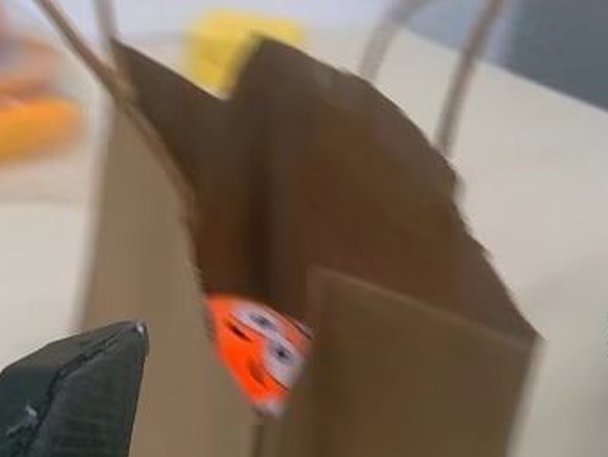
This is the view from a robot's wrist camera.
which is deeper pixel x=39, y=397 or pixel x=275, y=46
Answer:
pixel x=275, y=46
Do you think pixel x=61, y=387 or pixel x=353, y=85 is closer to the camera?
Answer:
pixel x=61, y=387
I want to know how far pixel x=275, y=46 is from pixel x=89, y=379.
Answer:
152 millimeters
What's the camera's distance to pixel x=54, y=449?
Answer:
68 millimeters
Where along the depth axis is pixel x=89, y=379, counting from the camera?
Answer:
80 millimeters
